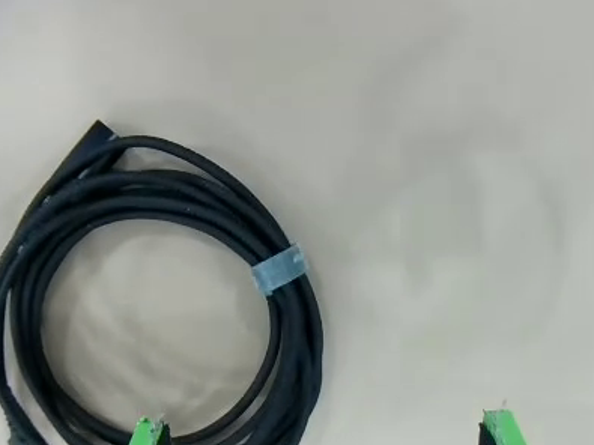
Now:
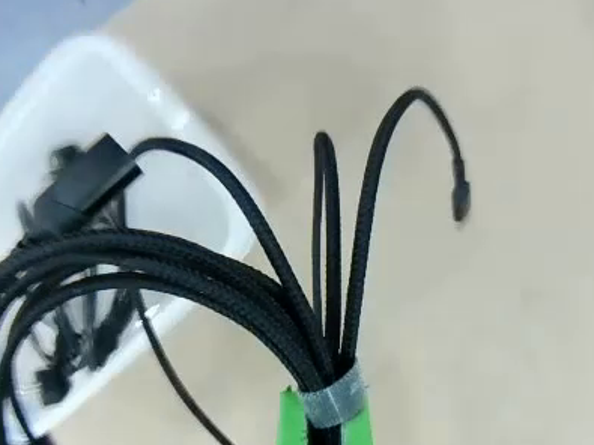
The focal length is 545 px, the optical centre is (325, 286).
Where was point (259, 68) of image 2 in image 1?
out of view
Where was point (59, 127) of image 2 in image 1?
out of view
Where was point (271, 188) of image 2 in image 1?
out of view
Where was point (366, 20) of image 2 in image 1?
out of view
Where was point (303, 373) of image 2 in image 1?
moved
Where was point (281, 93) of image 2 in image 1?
out of view
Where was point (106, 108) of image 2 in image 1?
out of view
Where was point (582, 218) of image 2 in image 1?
out of view
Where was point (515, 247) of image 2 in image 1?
out of view
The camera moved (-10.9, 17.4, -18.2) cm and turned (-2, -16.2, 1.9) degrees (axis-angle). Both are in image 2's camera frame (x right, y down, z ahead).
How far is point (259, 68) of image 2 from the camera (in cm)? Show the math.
Match in image 1: out of view, so can't triangulate
Depth: about 42.7 cm
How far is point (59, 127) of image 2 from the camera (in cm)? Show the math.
Match in image 1: out of view, so can't triangulate
Depth: about 41.3 cm
